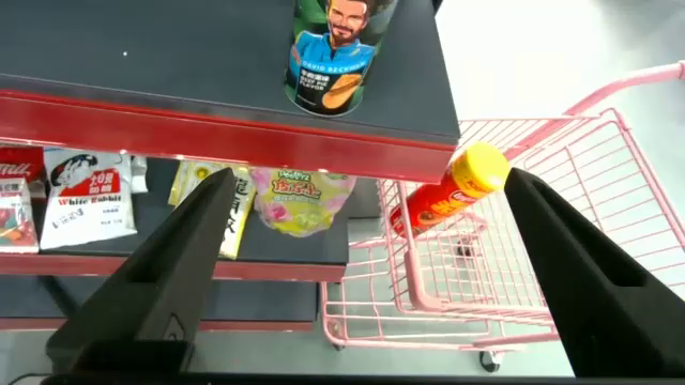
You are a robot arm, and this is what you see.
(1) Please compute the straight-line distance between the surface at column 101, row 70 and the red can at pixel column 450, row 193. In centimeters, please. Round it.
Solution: 41 centimeters
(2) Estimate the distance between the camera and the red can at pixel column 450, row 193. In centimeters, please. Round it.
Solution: 49 centimeters
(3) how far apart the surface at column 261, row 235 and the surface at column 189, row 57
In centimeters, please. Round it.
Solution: 42 centimeters
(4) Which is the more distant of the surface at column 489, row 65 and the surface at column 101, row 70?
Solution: The surface at column 489, row 65
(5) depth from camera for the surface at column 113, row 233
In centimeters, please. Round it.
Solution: 59 centimeters
